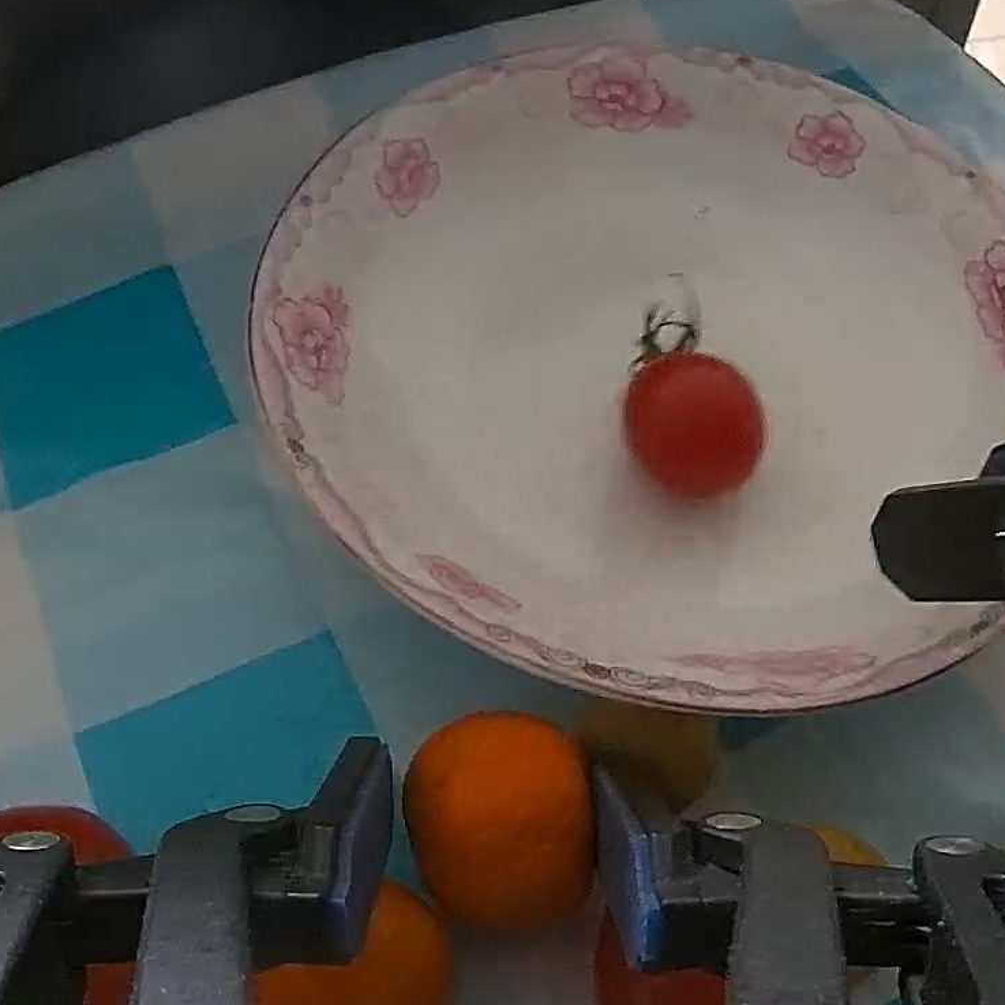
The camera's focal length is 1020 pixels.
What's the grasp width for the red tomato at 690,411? ~2.8 cm
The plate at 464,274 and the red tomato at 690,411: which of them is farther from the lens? the plate
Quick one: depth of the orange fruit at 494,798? ~14.0 cm
